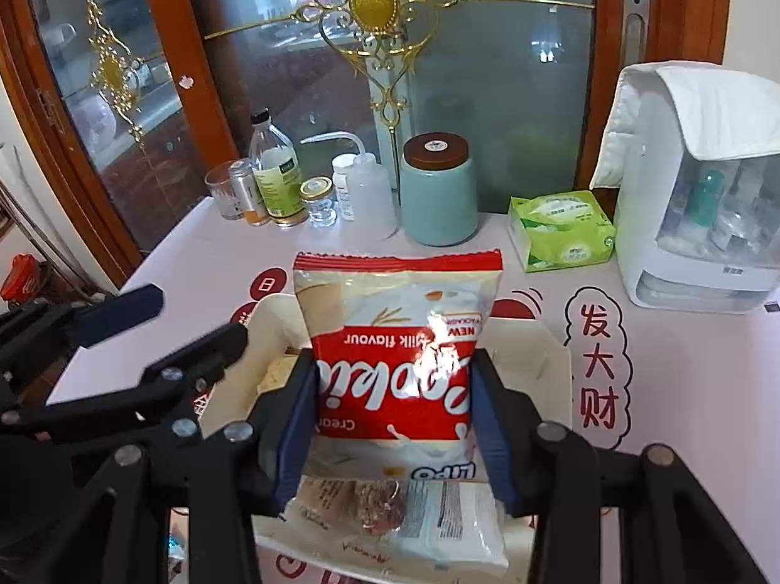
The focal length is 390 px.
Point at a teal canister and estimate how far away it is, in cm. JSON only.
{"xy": [435, 175], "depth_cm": 47.6}
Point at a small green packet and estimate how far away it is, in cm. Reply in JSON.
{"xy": [554, 229], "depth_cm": 45.9}
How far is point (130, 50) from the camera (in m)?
0.588
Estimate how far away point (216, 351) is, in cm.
13.7
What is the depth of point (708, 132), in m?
0.240
